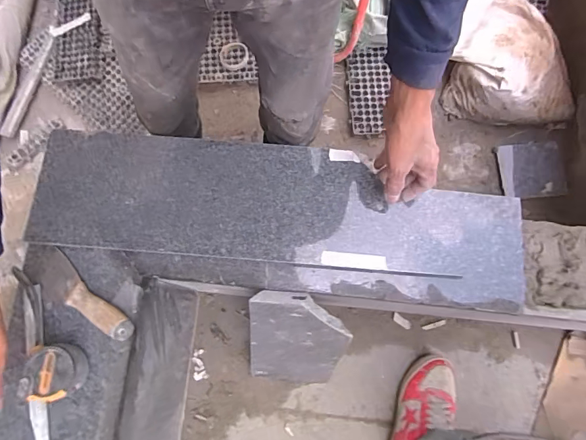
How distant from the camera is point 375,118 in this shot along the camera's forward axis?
4.105ft

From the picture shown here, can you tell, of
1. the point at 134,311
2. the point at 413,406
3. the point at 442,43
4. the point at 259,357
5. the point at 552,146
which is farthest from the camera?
the point at 552,146

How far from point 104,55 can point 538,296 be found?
54.09 inches

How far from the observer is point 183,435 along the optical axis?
895mm

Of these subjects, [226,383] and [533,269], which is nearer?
[533,269]

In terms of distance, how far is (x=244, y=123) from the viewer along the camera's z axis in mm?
1301

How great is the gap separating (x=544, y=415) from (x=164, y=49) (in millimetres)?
1119

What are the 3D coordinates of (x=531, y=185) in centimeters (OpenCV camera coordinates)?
(73.9, -10.7, 123.1)

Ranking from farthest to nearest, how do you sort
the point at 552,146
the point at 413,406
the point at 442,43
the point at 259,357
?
the point at 552,146 > the point at 413,406 > the point at 259,357 > the point at 442,43

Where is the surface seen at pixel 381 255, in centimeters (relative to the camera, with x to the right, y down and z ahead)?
(12.4, 5.1, 55.6)

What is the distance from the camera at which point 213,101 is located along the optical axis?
1292 mm

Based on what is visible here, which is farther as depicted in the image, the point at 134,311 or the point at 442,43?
the point at 134,311

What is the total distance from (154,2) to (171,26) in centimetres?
3.8

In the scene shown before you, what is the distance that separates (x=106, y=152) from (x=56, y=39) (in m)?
1.00

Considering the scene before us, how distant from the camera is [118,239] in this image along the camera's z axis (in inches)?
21.67

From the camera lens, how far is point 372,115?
4.105 ft

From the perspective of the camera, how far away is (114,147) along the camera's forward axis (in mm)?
586

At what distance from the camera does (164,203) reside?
1.849ft

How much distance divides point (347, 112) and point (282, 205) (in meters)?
0.78

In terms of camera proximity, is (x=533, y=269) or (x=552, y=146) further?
(x=552, y=146)

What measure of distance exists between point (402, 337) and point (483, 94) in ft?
2.47

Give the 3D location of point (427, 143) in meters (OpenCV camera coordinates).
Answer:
(0.161, -0.092, 0.472)

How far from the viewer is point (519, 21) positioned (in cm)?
121.9
